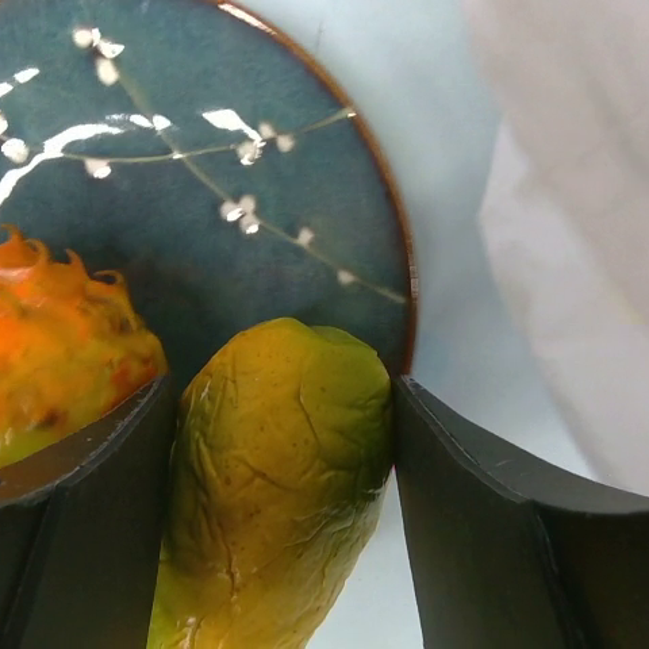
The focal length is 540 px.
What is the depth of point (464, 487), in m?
0.09
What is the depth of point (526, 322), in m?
0.19
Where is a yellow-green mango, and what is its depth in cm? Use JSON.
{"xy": [276, 473], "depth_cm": 11.3}
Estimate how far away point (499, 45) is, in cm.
18.0
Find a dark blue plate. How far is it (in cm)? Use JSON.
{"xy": [256, 122], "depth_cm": 18.1}
